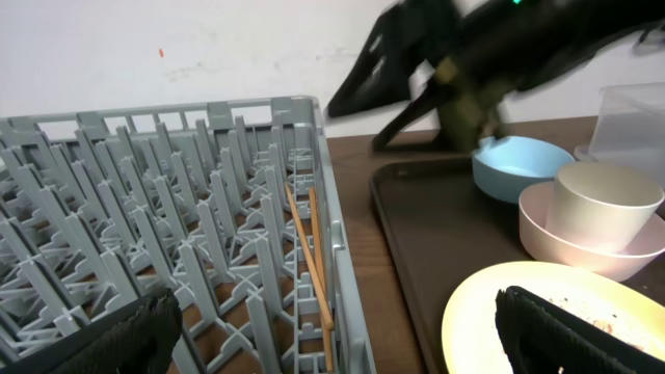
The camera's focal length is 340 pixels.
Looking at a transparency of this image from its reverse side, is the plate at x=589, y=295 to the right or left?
Left
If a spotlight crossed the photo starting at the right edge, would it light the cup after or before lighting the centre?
Before
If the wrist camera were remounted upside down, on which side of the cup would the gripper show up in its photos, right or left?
Right
